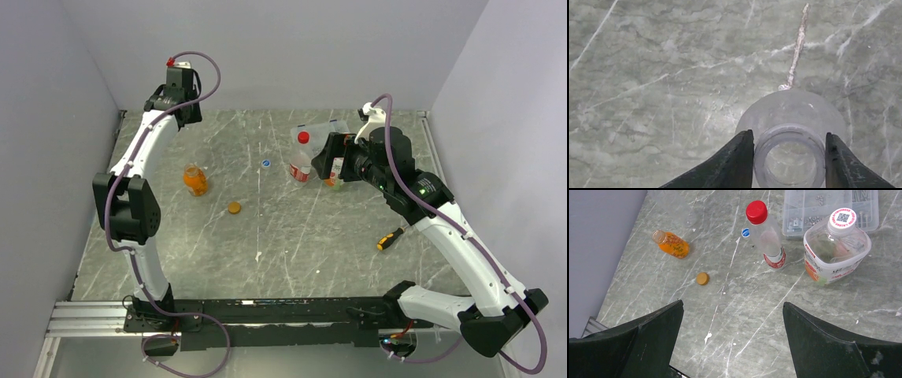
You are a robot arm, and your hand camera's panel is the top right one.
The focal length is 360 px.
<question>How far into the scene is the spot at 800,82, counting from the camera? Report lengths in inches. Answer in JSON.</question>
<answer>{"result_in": 13.4}</answer>
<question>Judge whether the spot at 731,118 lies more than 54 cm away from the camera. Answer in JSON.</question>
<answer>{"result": false}</answer>
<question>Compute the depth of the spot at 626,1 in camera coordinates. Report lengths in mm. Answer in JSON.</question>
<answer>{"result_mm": 382}</answer>
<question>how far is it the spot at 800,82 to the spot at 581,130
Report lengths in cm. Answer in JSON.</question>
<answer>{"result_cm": 22.4}</answer>
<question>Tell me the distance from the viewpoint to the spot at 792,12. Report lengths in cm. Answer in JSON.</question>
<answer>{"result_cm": 34.3}</answer>
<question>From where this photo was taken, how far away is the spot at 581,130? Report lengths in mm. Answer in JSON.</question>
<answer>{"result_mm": 390}</answer>
